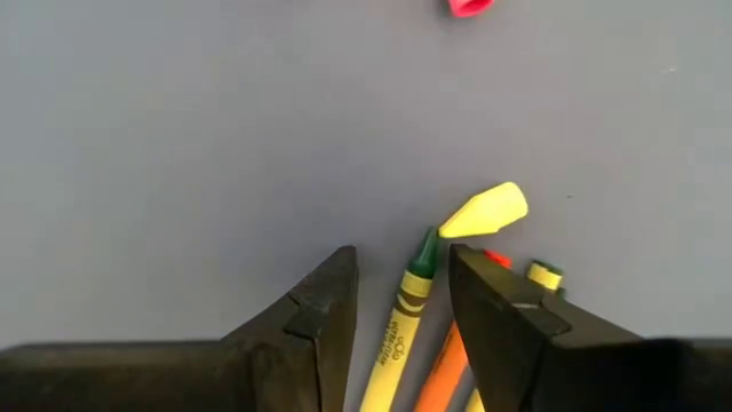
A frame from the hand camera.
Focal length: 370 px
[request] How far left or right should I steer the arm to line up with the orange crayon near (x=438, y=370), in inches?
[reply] right by 0.5 inches
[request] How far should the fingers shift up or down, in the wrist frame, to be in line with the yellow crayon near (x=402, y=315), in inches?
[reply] down by 0.5 inches
